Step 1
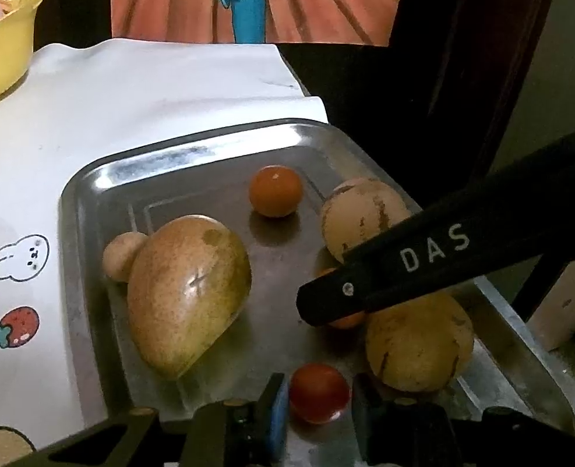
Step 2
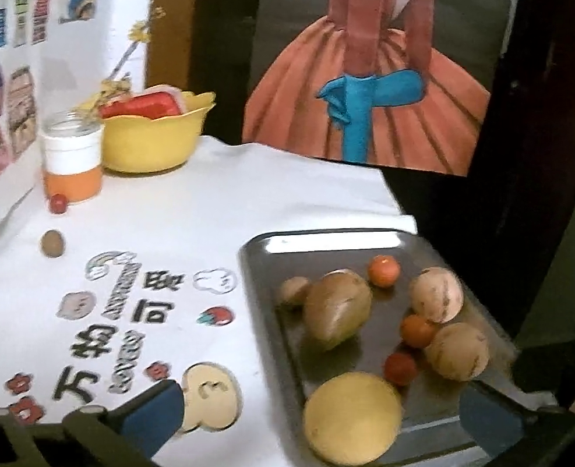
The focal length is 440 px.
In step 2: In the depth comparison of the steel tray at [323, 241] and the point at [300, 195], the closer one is the steel tray at [323, 241].
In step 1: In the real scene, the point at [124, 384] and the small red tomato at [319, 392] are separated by 88 mm, point to point.
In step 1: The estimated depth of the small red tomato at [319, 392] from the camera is 158 mm.
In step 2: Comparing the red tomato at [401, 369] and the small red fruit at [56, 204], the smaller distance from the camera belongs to the red tomato.
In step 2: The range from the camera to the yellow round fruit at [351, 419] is 225 mm.
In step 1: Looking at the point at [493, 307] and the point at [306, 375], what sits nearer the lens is the point at [306, 375].
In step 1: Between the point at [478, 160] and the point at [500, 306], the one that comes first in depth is the point at [500, 306].
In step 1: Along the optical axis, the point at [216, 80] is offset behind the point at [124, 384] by 268 mm.
